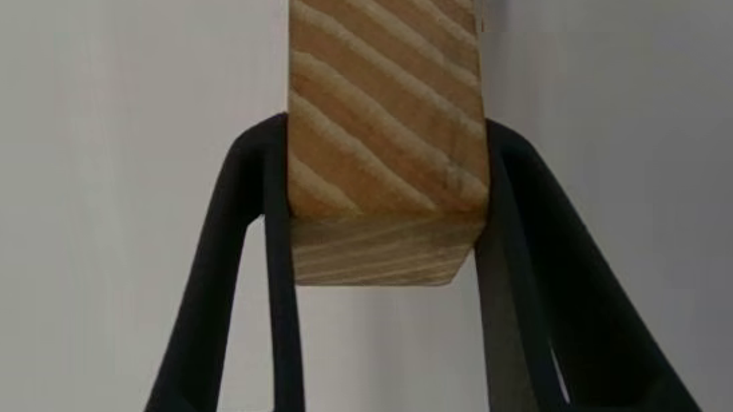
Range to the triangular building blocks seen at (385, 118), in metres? ~0.113 m
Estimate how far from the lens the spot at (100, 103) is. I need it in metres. ~0.204 m
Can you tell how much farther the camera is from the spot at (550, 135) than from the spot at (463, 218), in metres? ~0.084 m
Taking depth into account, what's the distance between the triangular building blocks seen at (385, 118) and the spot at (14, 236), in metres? ~0.141 m
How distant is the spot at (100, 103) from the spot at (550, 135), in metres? ~0.106 m
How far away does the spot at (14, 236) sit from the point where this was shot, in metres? ~0.218 m
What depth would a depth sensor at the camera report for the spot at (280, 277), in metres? ~0.103 m
